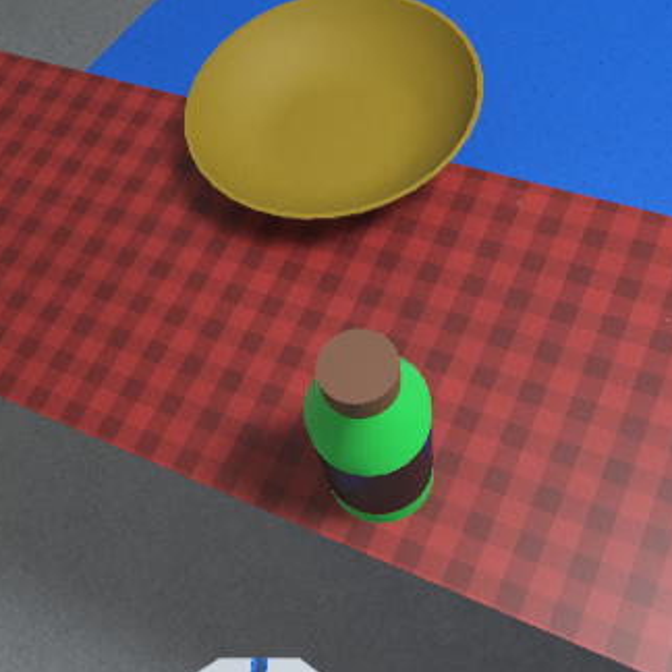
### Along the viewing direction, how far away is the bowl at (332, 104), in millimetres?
Depth: 491 millimetres.

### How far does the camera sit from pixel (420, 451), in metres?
Pixel (420, 451) sits about 0.307 metres away.

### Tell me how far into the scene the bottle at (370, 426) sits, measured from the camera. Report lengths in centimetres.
28.4 centimetres, roughly.

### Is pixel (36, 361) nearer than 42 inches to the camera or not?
Yes

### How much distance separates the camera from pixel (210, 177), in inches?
Maybe 17.1 inches.

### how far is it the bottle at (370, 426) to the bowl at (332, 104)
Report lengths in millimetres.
Around 270 millimetres, point to point.

